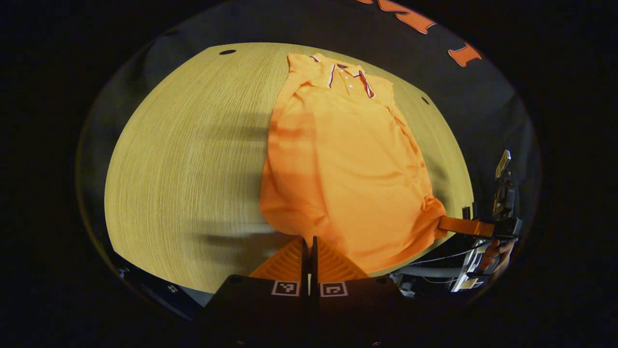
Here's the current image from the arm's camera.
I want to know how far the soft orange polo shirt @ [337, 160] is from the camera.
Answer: Around 8 in.
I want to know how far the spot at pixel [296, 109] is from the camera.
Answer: Around 8 in.
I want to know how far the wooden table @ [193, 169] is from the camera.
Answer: Around 6 in.
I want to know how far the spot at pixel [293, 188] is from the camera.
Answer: Around 7 in.
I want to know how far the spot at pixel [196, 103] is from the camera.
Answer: Around 7 in.
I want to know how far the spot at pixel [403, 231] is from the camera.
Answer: Around 8 in.
